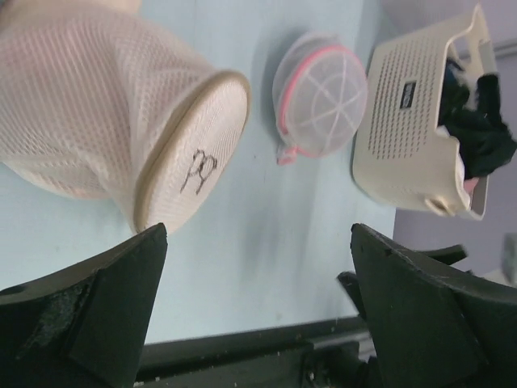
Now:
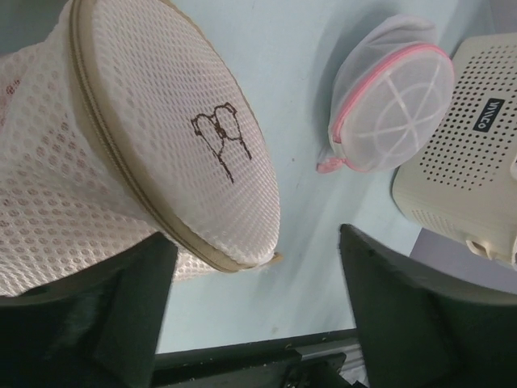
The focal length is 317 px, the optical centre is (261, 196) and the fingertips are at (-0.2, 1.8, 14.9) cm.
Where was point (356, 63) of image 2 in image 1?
[284, 71]
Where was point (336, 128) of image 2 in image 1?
[281, 122]
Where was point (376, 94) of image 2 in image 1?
[303, 88]
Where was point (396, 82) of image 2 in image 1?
[315, 77]
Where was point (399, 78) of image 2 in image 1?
[317, 73]
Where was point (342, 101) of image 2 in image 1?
[279, 100]
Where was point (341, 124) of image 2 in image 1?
[284, 118]
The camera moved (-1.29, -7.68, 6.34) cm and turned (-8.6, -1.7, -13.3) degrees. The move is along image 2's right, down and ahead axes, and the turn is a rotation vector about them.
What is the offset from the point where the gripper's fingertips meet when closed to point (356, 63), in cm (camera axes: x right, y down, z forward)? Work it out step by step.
Same point in image 1: (284, 71)
Lens distortion: small
Without the rotation = (284, 71) rotated by (8.6, 1.7, 13.3) degrees = (332, 23)
Disparity in y = 23 - 63 = -40 px
Pixels from centre = 23 - 196 = -173 px
Depth = (focal length · move down - pixels from centre · move ahead) / disparity = (317 · (-7.68) - (-173) · 6.34) / (-40) = (-2434.56 - (-1096.82)) / (-40) = -1337.74 / (-40) = 33.4 cm
Right of the camera ≈ 10.2 cm
Down from the camera ≈ -14.2 cm
From the fingertips = (right, down, depth) - fingertips = (10.2, -14.2, 33.4) - (-0.2, 1.8, 14.9) = (10.4, -16.0, 18.5) cm
Would the fingertips close on that exact spot? no
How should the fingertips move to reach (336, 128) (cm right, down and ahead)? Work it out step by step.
Same point in image 1: (281, 122)
Lens distortion: small
Without the rotation = (281, 122) rotated by (8.6, 1.7, 13.3) degrees = (315, 78)
Disparity in y = 78 - 128 = -50 px
Pixels from centre = 78 - 196 = -118 px
Depth = (focal length · move down - pixels from centre · move ahead) / disparity = (317 · (-7.68) - (-118) · 6.34) / (-50) = (-2434.56 - (-748.12)) / (-50) = -1686.44 / (-50) = 33.7 cm
Right of the camera = (x - centre x) · depth / focal length = (336 - 261) · 33.7 / 317 = 8.0 cm
Down from the camera = (y - centre y) · depth / focal length = (128 - 196) · 33.7 / 317 = -7.2 cm
From the fingertips = (right, down, depth) - fingertips = (8.0, -7.2, 33.7) - (-0.2, 1.8, 14.9) = (8.2, -9.0, 18.8) cm
Would the fingertips close on that exact spot? no
